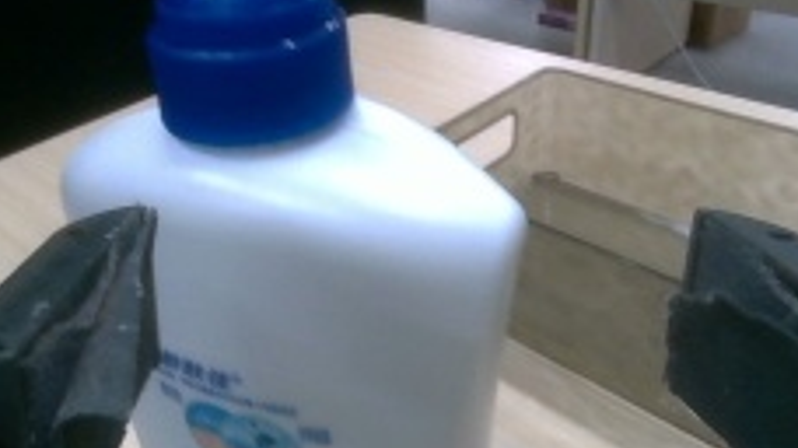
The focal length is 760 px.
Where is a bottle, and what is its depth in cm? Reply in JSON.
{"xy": [337, 236], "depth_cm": 13.0}
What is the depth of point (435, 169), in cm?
13.6
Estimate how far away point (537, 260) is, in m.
0.341
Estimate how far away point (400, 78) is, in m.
0.671
